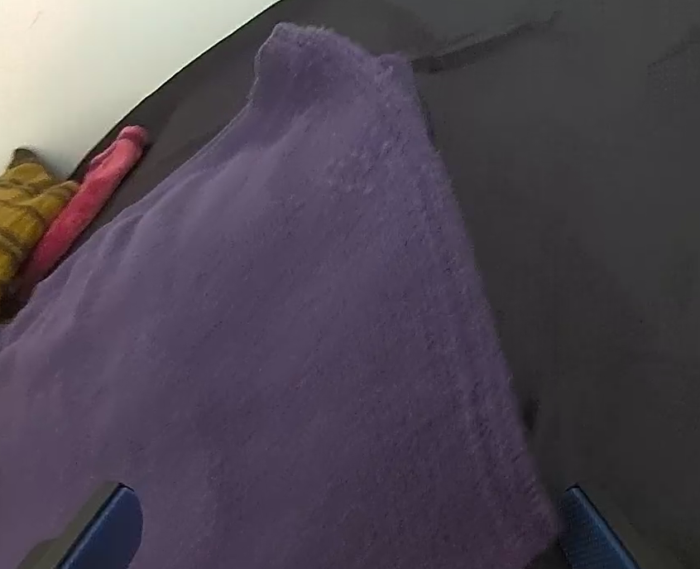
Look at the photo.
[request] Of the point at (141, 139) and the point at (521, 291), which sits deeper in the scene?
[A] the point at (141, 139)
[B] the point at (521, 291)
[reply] A
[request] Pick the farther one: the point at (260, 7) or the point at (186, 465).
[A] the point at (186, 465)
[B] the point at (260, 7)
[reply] B
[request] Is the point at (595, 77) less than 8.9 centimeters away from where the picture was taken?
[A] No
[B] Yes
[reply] A
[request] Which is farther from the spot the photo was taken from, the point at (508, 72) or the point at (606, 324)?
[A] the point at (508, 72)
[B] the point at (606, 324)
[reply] A
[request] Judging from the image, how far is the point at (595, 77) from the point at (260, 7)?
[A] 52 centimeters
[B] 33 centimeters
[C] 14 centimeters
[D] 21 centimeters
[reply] A
